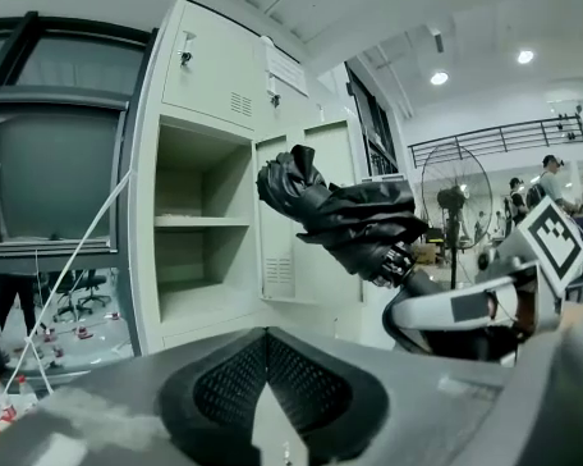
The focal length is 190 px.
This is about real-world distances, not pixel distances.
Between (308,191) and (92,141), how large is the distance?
1165 mm

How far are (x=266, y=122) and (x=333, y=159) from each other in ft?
0.807

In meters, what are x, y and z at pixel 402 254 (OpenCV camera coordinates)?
(0.104, 0.020, 0.174)

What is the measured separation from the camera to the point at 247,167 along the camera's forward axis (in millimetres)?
524

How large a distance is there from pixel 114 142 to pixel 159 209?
57.3cm

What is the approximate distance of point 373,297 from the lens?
37.29 inches

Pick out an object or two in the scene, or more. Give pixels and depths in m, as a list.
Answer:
- umbrella (345,219): 0.190 m

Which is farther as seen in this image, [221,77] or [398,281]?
[221,77]

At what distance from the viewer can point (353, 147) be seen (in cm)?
40.4

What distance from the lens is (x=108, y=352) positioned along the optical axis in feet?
2.678

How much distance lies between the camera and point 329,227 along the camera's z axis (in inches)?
7.82

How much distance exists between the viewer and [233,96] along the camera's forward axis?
0.428 metres

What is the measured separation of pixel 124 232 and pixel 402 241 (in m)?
1.028

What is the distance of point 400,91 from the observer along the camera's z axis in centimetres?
400.8

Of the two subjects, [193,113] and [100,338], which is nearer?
[193,113]

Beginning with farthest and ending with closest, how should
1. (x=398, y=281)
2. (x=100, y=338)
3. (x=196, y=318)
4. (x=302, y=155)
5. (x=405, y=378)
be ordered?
(x=100, y=338)
(x=196, y=318)
(x=302, y=155)
(x=398, y=281)
(x=405, y=378)

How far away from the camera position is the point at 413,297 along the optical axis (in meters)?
0.157

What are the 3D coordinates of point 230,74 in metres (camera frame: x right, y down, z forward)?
(-0.152, -0.439, 0.421)
